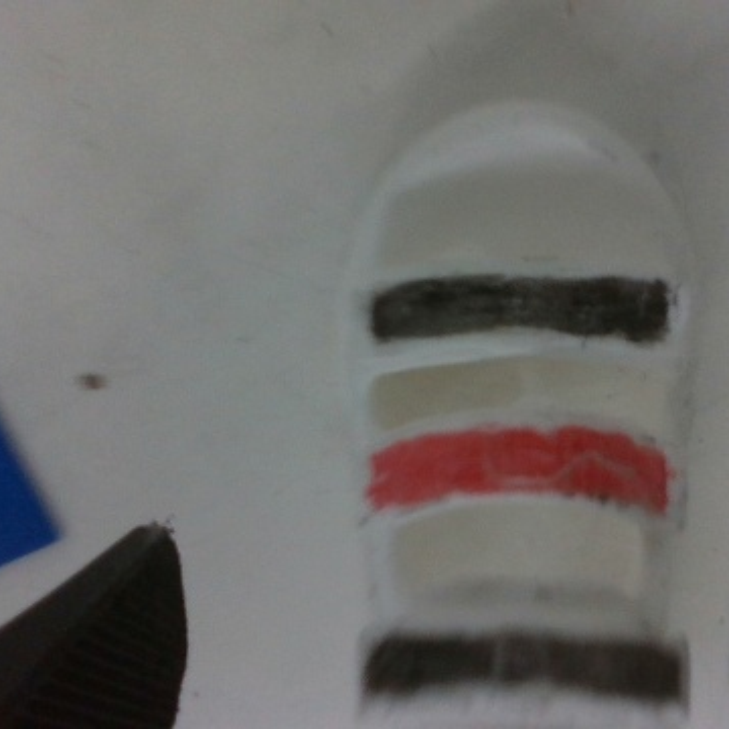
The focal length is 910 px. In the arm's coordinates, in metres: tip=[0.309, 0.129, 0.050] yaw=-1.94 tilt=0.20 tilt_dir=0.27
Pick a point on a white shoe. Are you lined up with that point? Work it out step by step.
White shoe: at (519, 387)
Going straight down, the gripper lands at: (465, 559)
Gap right in the image ≈ 0.007 m
Gap up in the image ≈ 0.024 m
Image right, in the arm's axes = (cos(yaw), sin(yaw)) = (cos(-1.94), sin(-1.94)) = (-0.361, -0.933)
Image up, in the arm's axes = (-sin(yaw), cos(yaw)) = (0.933, -0.361)
Move = gap right * image right + gap up * image up = 0.007 * (-0.361, -0.933) + 0.024 * (0.933, -0.361) = (0.020, -0.015) m
New position = tip + move = (0.309, 0.129) + (0.020, -0.015) = (0.329, 0.114) m
Distance to move = sqrt(0.020^2 + (-0.015)^2) = 0.025 m
Lined up (within 0.02 m)? 0.025 >= 0.02, so no
